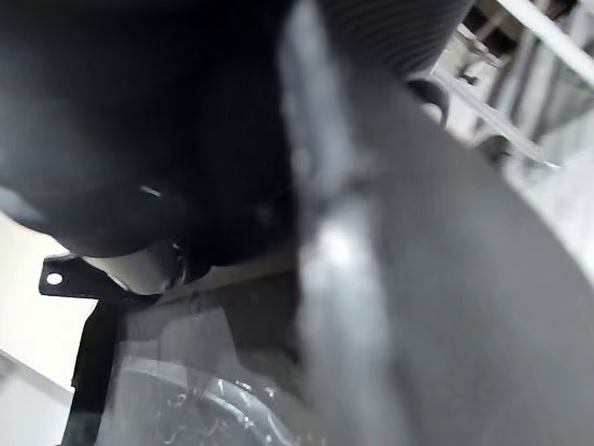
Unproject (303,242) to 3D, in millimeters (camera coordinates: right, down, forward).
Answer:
(1, 4, 65)

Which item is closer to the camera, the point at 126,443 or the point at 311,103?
the point at 311,103

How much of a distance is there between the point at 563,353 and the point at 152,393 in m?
0.12

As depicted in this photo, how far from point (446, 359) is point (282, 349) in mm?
51

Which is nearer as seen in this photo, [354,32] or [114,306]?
[354,32]

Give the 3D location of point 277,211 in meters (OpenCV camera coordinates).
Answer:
(-0.005, -0.003, 0.076)

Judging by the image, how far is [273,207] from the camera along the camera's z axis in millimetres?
75

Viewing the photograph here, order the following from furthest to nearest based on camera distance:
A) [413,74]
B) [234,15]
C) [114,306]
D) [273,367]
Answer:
[114,306] > [273,367] > [413,74] > [234,15]

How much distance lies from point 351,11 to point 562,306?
6.3 cm

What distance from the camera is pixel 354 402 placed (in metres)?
0.05

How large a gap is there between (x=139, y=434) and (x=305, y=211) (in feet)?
0.37

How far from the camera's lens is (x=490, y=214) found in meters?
0.06

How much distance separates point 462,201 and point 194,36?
0.169 feet

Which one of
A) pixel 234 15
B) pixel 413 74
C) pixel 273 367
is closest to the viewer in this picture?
pixel 234 15

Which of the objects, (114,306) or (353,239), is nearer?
(353,239)

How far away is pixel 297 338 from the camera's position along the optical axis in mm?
90

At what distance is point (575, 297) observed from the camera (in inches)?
2.46

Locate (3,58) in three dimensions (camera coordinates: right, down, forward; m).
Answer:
(-0.032, -0.018, 0.034)

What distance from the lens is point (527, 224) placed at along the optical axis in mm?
66

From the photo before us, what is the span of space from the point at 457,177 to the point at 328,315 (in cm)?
3.6

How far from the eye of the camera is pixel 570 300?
6.1 centimetres

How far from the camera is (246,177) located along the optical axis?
2.60 inches

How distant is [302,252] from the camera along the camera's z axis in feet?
0.22
